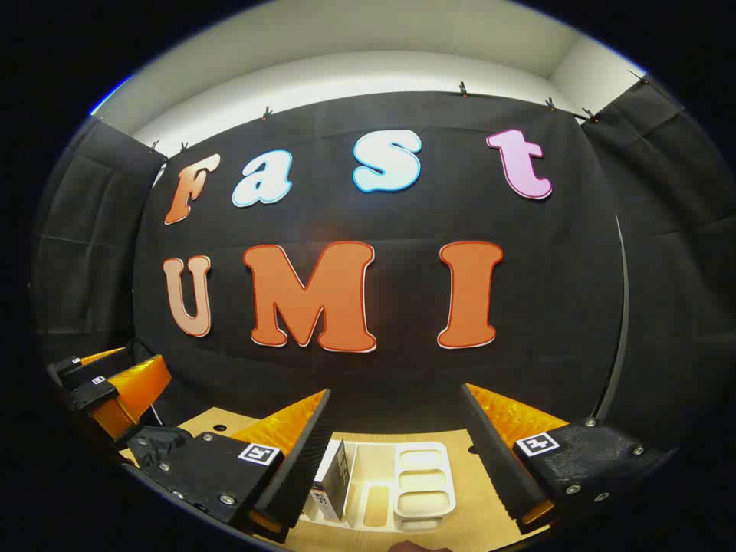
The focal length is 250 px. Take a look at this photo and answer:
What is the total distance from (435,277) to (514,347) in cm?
32.7

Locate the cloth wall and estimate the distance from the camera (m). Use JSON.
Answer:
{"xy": [393, 368], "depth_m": 0.621}

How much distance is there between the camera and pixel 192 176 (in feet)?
2.380

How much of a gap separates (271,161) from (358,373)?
30.66 inches

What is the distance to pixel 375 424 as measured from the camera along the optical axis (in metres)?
0.650

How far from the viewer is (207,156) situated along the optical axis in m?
0.721

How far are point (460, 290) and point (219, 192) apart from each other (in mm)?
827

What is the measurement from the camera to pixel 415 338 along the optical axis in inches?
23.98

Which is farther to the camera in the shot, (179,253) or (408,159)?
(179,253)

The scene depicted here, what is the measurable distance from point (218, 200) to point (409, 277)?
0.677m

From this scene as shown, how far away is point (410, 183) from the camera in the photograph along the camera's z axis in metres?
0.609

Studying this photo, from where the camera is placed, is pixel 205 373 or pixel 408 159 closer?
pixel 408 159

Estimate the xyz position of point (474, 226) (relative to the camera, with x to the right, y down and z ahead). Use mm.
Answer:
(269, -146, 583)

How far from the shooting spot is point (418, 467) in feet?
1.079

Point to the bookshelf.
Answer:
(363, 491)

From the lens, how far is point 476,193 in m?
0.583

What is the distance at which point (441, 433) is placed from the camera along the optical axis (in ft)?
2.043

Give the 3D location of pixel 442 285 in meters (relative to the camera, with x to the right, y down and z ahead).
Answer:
(0.185, 0.027, 0.594)
